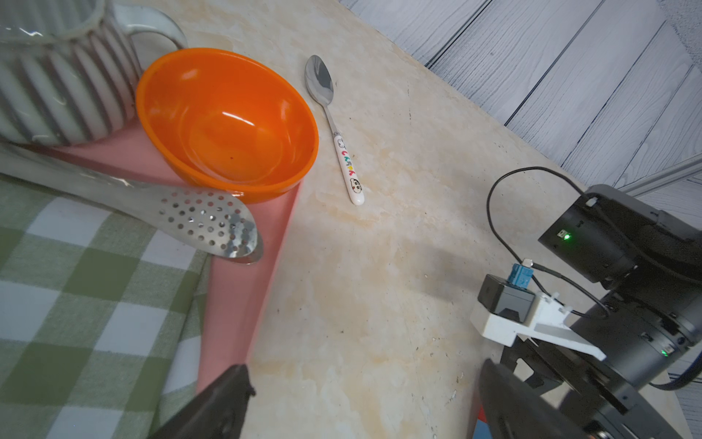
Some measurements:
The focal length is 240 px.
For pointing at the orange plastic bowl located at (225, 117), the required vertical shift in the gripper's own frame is up.
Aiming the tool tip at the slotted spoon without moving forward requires 91 mm left and 32 mm up.
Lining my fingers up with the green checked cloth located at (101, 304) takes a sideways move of 140 mm left.
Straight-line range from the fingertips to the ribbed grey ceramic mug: 195 mm.
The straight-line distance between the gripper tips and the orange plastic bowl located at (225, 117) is 205 mm.
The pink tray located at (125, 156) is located 210 mm from the end effector's fingertips.
